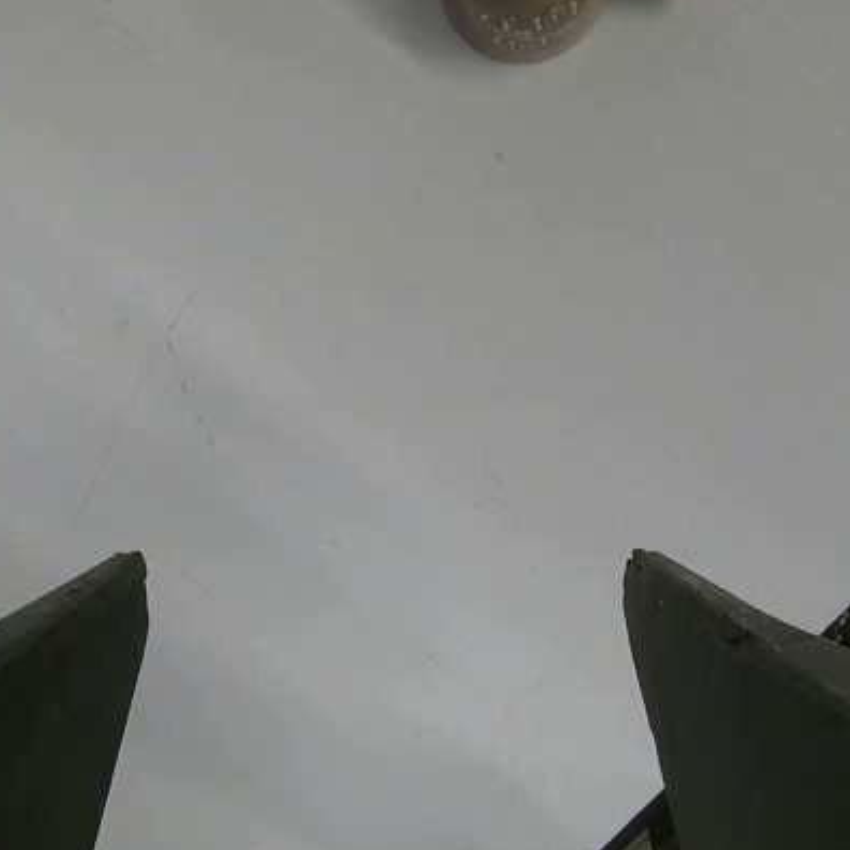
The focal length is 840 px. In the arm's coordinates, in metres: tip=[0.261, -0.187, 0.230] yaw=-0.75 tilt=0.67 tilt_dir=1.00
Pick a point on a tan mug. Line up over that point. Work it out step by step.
Tan mug: pixel (519, 1)
Going straight down, the gripper lands at: (465, 398)
Offset right in the image ≈ 0.020 m
Offset up in the image ≈ 0.137 m
Image right, in the arm's axes = (cos(yaw), sin(yaw)) = (cos(-0.75), sin(-0.75)) = (0.732, -0.682)
Image up, in the arm's axes = (-sin(yaw), cos(yaw)) = (0.682, 0.732)
Move = offset right × image right + offset up × image up = 0.020 × (0.732, -0.682) + 0.137 × (0.682, 0.732) = (0.108, 0.087) m
New position = tip + move = (0.261, -0.187) + (0.108, 0.087) = (0.369, -0.100) m
Distance to move = √(0.108² + 0.087²) = 0.139 m
Already lined up (within 0.02 m)? 0.139 ≥ 0.02, so no
